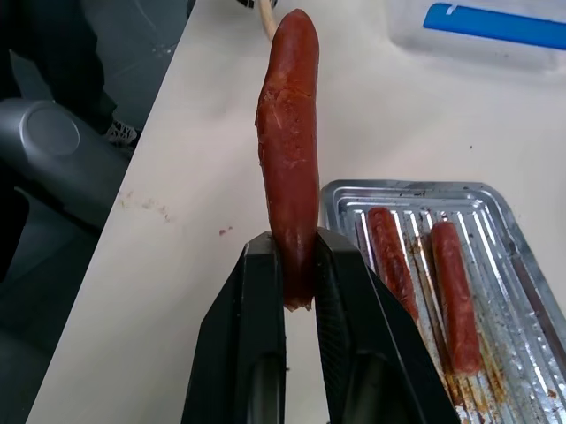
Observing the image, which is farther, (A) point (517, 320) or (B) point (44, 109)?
(B) point (44, 109)

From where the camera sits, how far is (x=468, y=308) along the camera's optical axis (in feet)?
0.653

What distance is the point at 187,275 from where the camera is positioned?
21.3cm

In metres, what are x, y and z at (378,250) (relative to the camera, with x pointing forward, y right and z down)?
(0.223, 0.064, 0.025)

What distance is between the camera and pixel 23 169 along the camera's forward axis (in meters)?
0.367

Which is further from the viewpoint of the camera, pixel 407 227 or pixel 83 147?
pixel 83 147

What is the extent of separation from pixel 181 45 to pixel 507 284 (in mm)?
320

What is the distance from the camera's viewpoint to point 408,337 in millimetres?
61

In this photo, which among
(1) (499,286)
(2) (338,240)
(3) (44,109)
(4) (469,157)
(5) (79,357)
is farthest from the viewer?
(3) (44,109)

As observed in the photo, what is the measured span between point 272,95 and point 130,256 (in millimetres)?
159

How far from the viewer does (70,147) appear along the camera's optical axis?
376 millimetres

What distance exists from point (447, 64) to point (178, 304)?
0.336 m

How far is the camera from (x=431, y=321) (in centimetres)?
21.1

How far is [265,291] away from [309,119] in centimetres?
5.1

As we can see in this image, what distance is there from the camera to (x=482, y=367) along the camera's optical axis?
0.654 ft

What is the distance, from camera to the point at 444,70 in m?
0.340

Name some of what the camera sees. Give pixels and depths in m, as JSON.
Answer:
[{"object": "reddish-brown sausage", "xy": [290, 150], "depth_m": 0.090}]

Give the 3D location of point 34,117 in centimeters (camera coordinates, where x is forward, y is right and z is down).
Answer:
(35.4, -25.0, -9.7)
